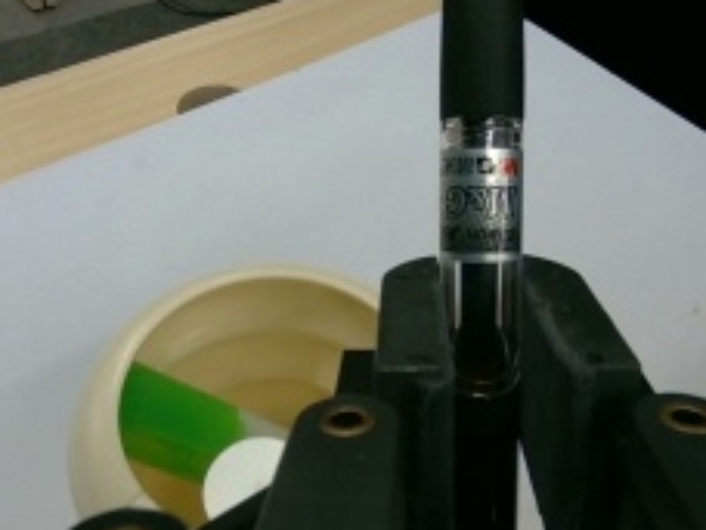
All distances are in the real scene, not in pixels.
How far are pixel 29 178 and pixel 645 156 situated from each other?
36.0 centimetres

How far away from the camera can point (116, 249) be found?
0.325 m

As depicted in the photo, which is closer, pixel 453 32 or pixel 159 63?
pixel 453 32

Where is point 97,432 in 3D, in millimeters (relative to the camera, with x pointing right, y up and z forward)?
(-60, -40, 165)

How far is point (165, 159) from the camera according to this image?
14.48 inches

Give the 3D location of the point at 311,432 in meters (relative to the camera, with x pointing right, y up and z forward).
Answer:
(-0.004, -0.016, 0.065)

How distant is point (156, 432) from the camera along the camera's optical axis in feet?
0.582

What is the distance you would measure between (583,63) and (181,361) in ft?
1.312

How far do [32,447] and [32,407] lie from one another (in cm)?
1.7

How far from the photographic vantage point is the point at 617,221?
0.378 m

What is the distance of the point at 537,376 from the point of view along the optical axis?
3.08 inches

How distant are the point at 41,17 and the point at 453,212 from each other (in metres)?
1.763

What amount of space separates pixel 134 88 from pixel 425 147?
0.615ft

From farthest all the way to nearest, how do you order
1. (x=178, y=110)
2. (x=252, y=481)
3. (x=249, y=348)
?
(x=178, y=110) > (x=249, y=348) > (x=252, y=481)

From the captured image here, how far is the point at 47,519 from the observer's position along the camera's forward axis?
243mm

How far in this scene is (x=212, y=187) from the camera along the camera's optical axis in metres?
0.358

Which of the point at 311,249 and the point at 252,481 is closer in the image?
the point at 252,481

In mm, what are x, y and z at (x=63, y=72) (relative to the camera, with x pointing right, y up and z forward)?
(-179, 120, 435)

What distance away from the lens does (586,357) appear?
0.232ft

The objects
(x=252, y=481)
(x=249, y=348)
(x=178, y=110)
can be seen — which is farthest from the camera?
(x=178, y=110)

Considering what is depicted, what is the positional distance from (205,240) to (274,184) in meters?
0.053

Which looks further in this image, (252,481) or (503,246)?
(252,481)

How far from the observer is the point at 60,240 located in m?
0.325
